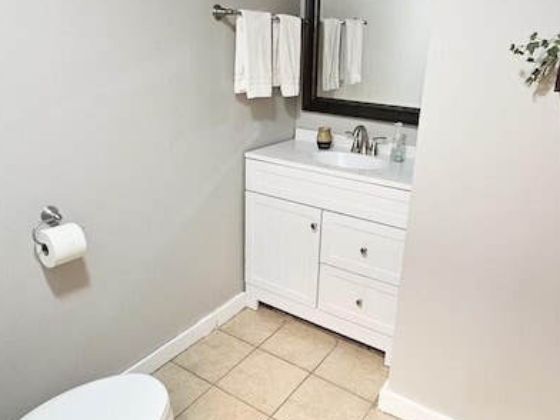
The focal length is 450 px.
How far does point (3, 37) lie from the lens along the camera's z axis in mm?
1208

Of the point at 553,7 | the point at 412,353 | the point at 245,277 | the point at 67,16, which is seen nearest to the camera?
the point at 553,7

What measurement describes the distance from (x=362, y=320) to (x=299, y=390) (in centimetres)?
42

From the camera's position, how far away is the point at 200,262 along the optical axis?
82.8 inches

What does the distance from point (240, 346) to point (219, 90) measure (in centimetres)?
119

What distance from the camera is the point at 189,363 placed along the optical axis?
6.70 ft

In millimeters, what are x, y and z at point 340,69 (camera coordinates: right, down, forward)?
(313, -723, 2250)

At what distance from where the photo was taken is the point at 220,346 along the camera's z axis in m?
2.15

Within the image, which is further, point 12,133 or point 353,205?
point 353,205

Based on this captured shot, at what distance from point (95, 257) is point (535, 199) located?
1.45 metres

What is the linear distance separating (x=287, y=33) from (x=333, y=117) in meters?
0.50

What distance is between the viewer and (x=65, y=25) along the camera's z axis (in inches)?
52.7

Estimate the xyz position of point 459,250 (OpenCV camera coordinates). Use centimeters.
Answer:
(58, 13, 143)

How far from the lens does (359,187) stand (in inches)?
72.8

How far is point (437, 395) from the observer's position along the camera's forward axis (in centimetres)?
163

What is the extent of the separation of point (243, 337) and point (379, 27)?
1.64 metres

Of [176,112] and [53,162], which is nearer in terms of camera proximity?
[53,162]

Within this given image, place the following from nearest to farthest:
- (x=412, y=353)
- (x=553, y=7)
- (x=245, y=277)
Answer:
(x=553, y=7), (x=412, y=353), (x=245, y=277)

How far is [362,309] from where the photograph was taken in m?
2.03

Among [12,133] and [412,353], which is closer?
[12,133]

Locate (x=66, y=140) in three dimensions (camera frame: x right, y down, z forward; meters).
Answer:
(-0.68, -0.22, 1.43)

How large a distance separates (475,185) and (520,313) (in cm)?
43

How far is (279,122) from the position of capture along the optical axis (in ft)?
7.70
